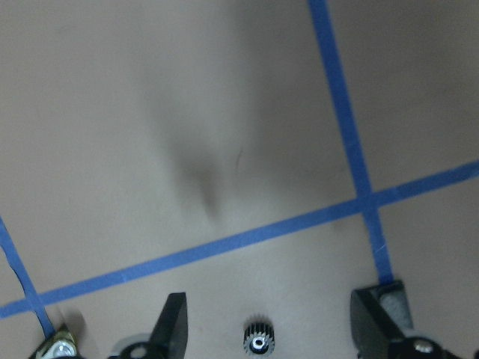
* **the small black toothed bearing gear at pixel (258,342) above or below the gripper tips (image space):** Below
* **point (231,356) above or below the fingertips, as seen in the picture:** Below
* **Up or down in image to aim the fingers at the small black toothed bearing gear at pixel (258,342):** Down
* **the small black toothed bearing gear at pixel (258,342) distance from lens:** 10.1 inches
